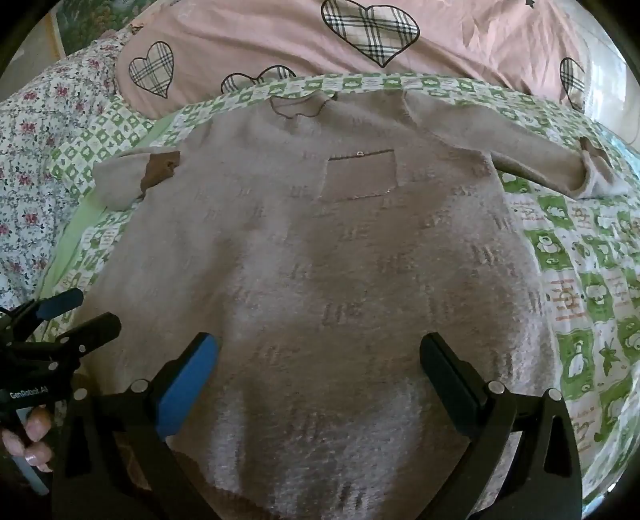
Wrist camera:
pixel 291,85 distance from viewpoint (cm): 44.4
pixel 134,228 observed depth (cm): 27.4
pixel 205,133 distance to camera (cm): 40.6
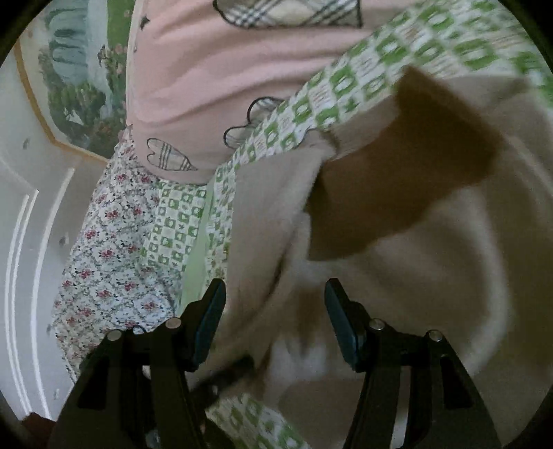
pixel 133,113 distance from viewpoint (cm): 42.1
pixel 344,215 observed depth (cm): 16.7
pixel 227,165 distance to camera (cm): 55.7
